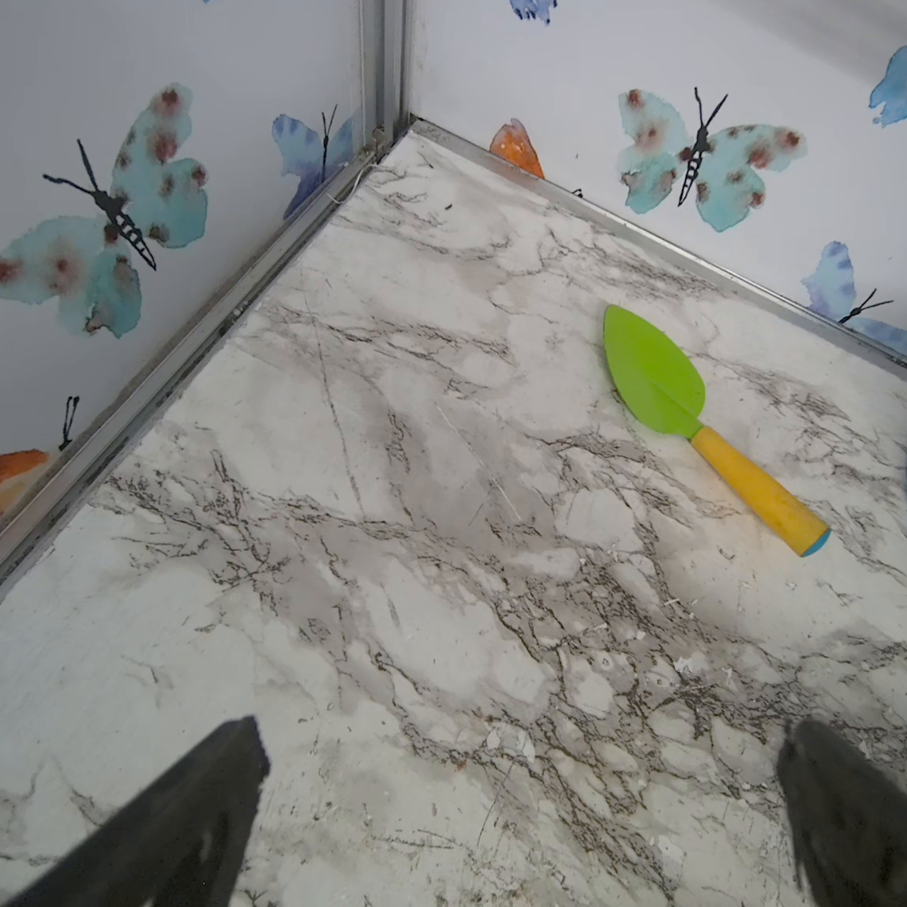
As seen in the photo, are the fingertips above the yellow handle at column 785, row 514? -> no
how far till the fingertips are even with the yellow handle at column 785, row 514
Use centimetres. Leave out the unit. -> 22
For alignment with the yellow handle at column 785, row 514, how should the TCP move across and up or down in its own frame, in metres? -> right: 0.18, down: 0.11
